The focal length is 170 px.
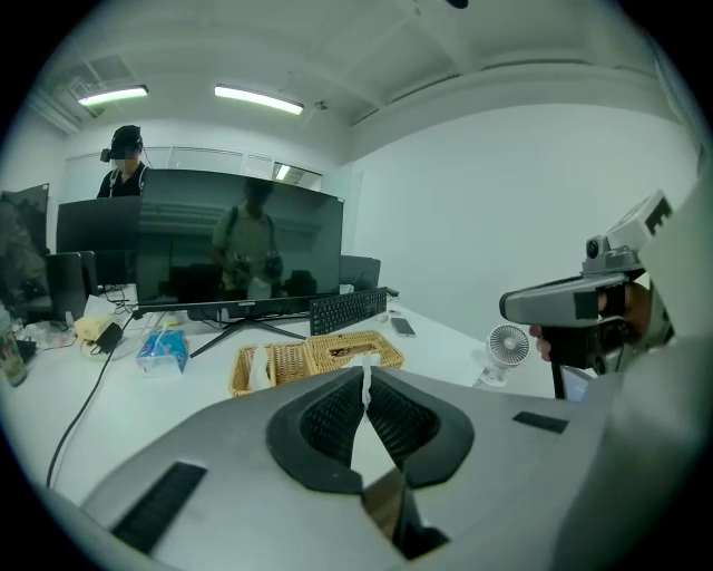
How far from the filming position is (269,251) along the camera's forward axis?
1.454ft

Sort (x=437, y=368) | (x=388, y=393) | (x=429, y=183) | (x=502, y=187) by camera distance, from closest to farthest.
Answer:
1. (x=388, y=393)
2. (x=437, y=368)
3. (x=502, y=187)
4. (x=429, y=183)

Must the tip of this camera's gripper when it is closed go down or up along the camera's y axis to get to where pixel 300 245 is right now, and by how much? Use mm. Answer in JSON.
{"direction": "up", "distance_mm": 174}

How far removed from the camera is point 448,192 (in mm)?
1321

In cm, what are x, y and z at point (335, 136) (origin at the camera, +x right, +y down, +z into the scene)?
(-46.9, -294.2, 268.7)

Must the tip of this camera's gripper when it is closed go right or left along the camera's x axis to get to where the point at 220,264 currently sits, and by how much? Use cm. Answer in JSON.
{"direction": "left", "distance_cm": 37.2}

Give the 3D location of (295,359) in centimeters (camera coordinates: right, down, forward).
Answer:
(-13.8, 16.4, 33.4)

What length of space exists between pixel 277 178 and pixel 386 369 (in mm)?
3403

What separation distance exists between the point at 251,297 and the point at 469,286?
1.413 m

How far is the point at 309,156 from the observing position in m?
2.551

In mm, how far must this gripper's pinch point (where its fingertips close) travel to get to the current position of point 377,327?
568

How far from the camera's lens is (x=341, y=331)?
0.582 m

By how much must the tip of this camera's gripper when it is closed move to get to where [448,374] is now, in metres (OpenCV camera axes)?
(0.241, 0.199, 0.296)

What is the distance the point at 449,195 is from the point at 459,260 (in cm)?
60.9

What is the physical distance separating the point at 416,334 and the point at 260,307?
1.951 feet

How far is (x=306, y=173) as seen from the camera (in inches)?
107.80

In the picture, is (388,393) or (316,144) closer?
(388,393)

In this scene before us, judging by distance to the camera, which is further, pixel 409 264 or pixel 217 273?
pixel 409 264

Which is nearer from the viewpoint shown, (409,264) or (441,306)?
(441,306)

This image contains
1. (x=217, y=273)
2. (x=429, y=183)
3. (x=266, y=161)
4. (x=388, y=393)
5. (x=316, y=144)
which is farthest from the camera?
(x=316, y=144)

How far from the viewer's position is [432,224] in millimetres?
1462

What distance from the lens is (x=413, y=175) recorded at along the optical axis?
1.620 m

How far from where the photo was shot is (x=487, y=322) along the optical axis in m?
1.073

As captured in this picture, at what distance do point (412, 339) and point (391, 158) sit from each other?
2.275 metres

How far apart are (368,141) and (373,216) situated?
168.1cm

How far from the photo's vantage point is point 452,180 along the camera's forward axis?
127.3 cm

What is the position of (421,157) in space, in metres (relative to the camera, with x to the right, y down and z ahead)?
(0.683, -1.393, 1.527)
